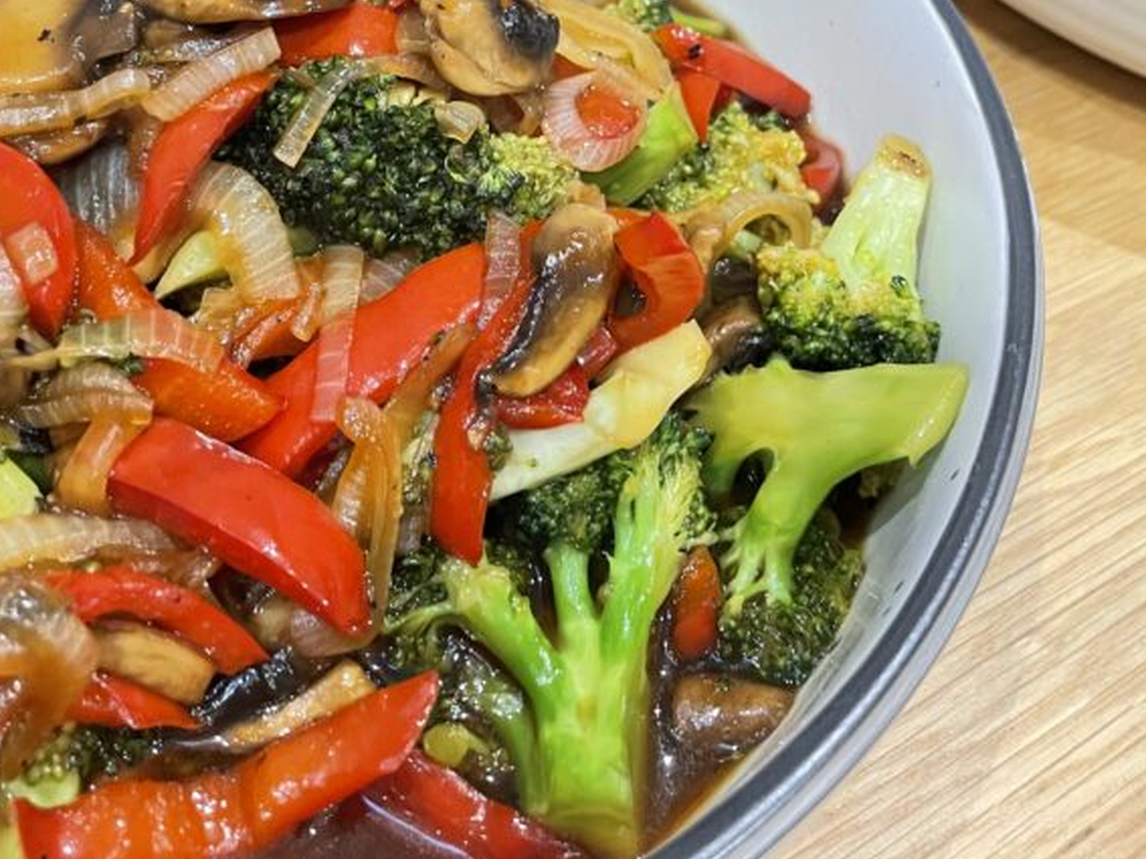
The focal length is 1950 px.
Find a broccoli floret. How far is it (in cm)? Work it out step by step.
Pixel: (589, 641)
Opposite edges: (548, 823), (667, 421)
Size in pixels = √((667 − 548)² + (823 − 421)²) = 419 px
Actual size ≈ 6.4 cm
Distance from the camera = focal length × actual size ÷ size in pixels = 1950 × 6.4 ÷ 419 = 29.8 cm
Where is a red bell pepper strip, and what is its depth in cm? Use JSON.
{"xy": [221, 799], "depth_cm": 26.8}
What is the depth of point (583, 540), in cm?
30.9
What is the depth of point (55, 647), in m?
0.256
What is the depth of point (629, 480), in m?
0.310
